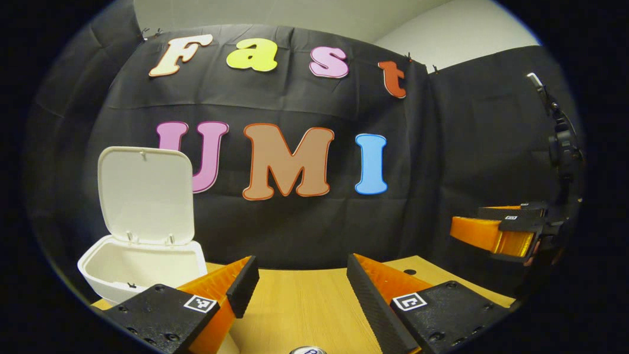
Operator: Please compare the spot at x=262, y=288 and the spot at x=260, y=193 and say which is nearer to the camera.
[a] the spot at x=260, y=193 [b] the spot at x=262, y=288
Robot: [b]
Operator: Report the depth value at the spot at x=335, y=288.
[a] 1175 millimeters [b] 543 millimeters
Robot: [b]
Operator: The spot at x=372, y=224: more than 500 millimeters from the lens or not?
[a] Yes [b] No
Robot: [a]
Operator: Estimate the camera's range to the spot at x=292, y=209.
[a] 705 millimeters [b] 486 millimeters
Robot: [a]
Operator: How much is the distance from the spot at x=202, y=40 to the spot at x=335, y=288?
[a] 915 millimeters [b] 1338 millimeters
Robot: [b]
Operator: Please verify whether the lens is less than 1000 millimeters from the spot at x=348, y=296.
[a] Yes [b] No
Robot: [a]
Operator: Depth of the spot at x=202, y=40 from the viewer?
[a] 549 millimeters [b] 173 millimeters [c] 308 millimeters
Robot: [a]
